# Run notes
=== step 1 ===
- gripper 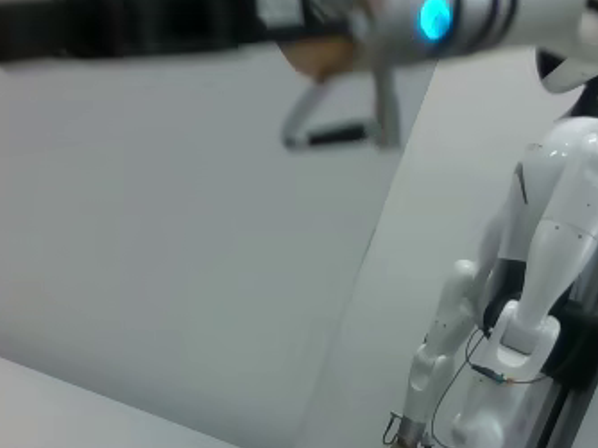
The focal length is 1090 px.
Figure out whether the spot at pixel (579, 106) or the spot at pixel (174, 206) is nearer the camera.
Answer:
spot at pixel (174, 206)
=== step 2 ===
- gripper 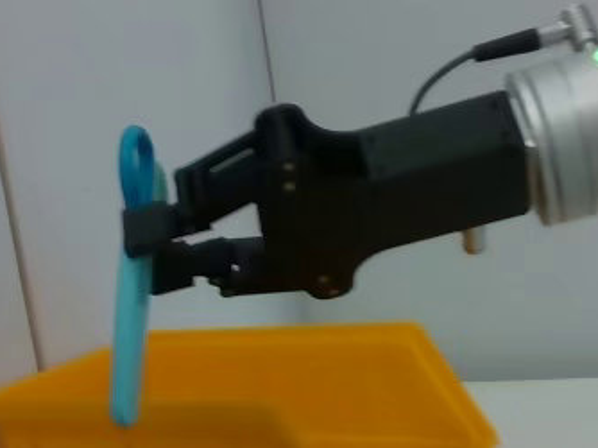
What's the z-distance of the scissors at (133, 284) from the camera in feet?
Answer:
1.4
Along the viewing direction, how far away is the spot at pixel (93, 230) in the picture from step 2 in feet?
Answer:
2.2
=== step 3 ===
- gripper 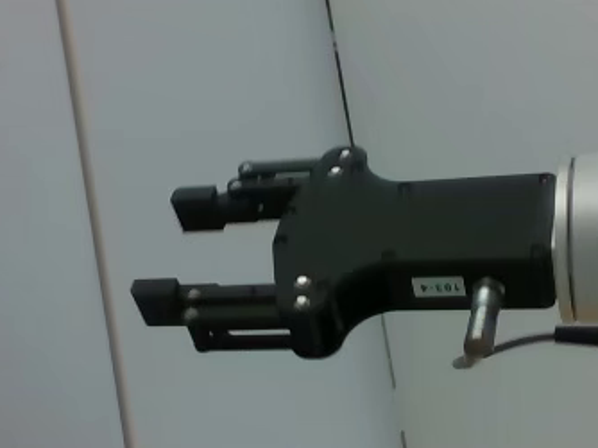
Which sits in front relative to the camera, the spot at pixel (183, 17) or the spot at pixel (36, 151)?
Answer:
spot at pixel (36, 151)
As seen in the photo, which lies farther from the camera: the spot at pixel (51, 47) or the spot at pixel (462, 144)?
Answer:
spot at pixel (462, 144)
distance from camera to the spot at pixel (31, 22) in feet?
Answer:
2.1
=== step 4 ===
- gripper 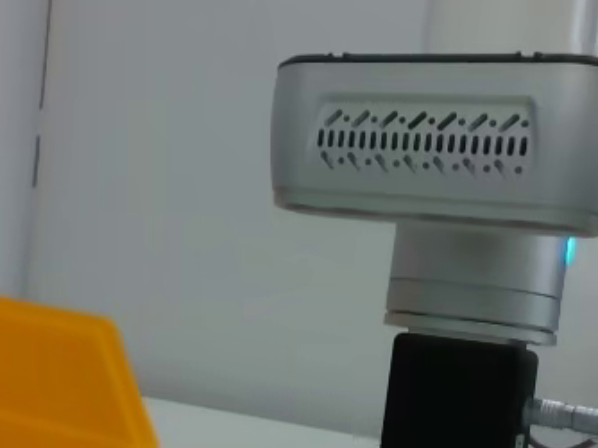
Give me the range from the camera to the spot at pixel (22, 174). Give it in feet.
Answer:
3.0
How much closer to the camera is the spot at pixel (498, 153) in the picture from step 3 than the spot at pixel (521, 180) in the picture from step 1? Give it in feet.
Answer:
4.0
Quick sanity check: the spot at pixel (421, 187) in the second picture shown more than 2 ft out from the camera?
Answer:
no
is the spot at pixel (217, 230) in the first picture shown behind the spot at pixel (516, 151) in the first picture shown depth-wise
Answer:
no
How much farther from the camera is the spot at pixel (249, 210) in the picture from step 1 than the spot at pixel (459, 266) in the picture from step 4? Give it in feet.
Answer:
1.7
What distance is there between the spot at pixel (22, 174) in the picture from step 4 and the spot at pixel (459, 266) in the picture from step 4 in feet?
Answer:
2.1
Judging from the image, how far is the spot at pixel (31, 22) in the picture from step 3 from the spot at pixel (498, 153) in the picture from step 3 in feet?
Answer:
1.5
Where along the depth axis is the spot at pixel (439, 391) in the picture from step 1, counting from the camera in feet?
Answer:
8.0
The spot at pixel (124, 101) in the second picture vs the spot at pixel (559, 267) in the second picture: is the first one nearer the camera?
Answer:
yes
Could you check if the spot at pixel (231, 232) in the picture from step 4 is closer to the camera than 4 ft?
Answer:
yes
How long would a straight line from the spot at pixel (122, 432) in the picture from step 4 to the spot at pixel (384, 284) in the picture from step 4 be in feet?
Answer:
1.2
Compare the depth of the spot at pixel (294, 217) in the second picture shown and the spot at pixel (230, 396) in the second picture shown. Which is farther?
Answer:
spot at pixel (230, 396) in the second picture shown
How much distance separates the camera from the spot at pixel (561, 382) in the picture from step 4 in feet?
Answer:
8.9
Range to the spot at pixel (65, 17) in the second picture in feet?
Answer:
2.2
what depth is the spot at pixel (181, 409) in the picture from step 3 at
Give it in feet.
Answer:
2.2
